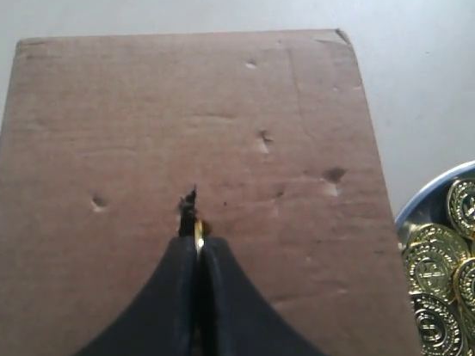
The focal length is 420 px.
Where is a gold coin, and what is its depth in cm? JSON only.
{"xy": [460, 199], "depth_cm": 23.5}
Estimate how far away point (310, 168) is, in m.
0.146
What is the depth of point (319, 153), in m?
0.148
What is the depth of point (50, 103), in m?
0.160
